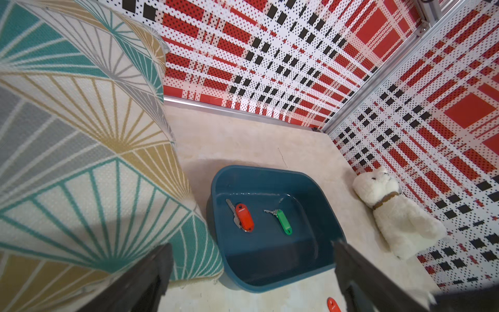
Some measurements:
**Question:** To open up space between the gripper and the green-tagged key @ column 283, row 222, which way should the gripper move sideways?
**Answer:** left

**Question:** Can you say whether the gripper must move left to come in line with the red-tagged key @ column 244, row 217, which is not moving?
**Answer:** yep

